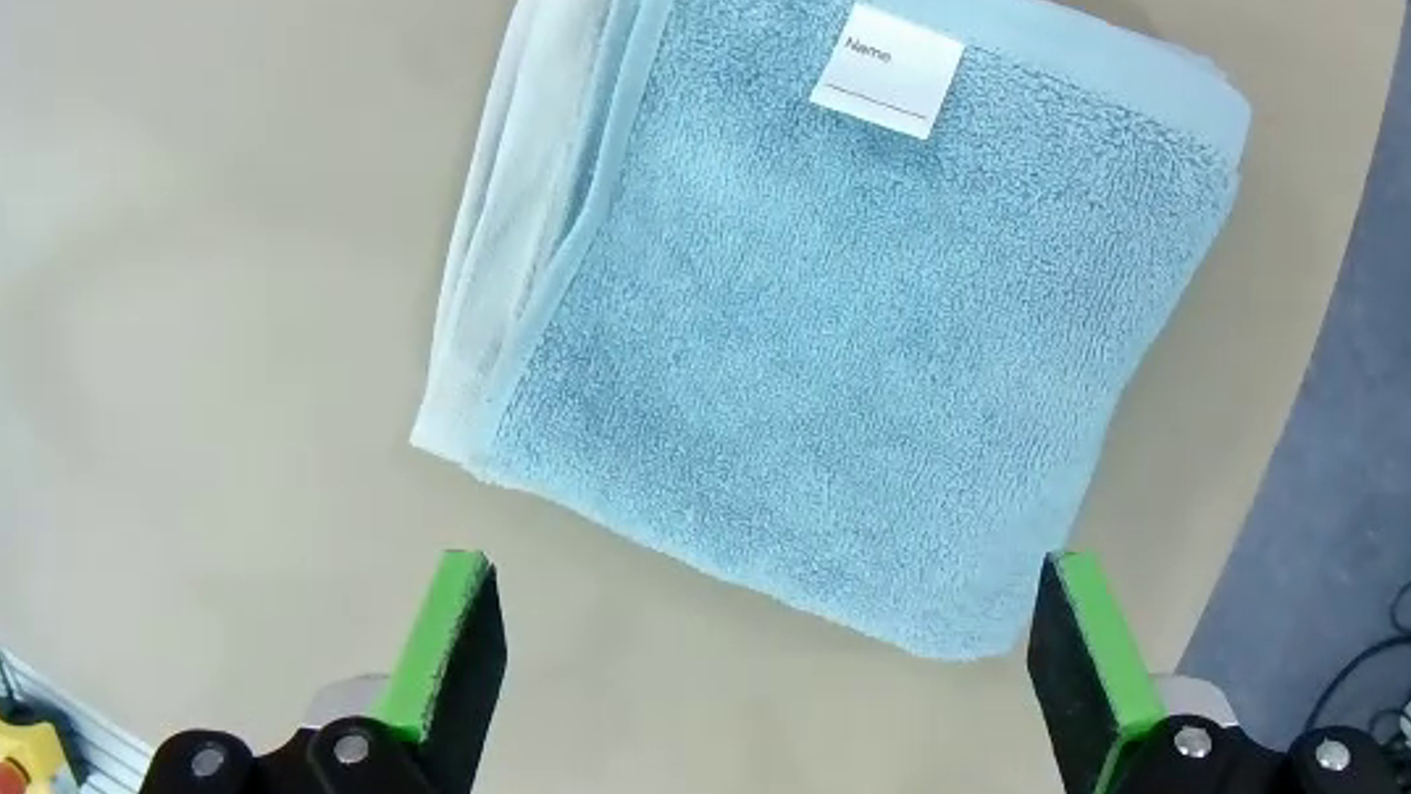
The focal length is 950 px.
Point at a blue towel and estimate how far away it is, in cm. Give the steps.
Location: (850, 282)
Edge pixels: (482, 111), (1127, 381)
Size in pixels = sqrt((1127 - 482)^2 + (381 - 111)^2) = 699 px
Real size: about 20.6 cm
Distance = focal length * real size / size in pixels = 950 * 20.6 / 699 = 28.0 cm
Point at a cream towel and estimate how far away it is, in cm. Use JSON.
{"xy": [495, 253], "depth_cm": 26.3}
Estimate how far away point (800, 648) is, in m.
0.320
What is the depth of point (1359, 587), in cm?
119.3
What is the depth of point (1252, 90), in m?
0.266
